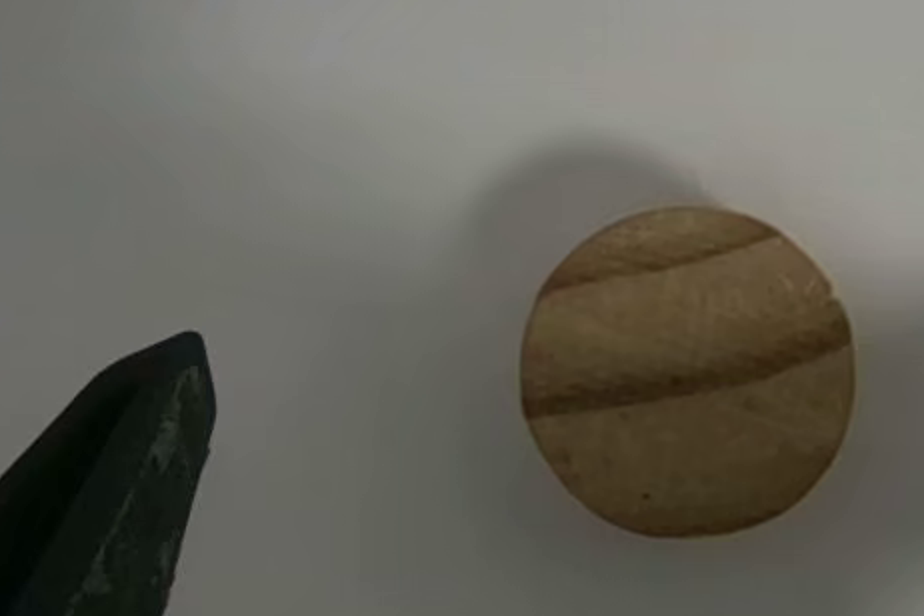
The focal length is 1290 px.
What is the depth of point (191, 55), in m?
0.149
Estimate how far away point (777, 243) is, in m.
0.123
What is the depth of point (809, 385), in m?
0.123
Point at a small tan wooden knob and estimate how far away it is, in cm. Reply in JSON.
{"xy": [689, 335], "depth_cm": 12.4}
